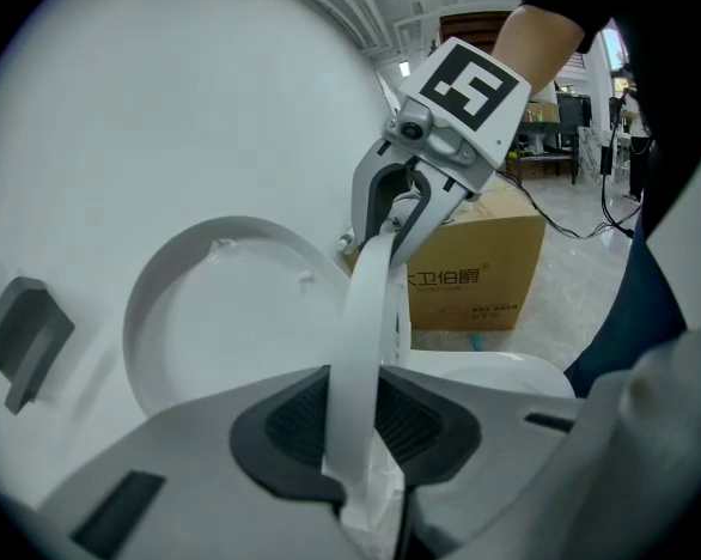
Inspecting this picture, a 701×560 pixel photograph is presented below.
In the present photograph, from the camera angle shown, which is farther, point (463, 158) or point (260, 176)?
point (260, 176)

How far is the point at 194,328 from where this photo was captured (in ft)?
0.535

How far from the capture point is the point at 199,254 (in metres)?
0.182

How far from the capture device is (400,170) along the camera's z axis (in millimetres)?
150

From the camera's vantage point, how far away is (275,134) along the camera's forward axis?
49.4 cm

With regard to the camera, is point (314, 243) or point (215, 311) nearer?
point (215, 311)

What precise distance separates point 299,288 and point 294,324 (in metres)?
0.064

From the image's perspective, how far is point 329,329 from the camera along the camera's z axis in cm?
35.0

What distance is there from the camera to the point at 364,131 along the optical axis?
47.66 inches

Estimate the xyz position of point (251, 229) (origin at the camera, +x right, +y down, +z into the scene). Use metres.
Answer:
(-0.145, -0.075, 0.243)

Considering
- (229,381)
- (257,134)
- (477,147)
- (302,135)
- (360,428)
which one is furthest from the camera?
(302,135)

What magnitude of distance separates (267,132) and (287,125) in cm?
13.2

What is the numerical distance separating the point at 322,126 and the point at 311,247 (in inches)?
32.36

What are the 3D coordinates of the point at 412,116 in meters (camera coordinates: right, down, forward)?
(0.047, -0.126, 0.108)

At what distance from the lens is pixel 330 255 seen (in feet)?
2.366

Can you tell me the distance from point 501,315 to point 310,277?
3.010ft

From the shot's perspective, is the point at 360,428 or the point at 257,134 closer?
the point at 360,428

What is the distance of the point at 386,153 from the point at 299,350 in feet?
0.956

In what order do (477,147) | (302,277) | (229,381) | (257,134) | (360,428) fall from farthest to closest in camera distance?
(257,134)
(302,277)
(229,381)
(477,147)
(360,428)

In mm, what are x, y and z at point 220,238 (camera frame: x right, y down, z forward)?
(-171, -55, 207)

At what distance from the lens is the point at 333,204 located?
2.495 feet

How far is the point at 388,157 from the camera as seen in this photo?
0.146 metres

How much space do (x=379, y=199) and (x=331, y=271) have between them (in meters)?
0.202
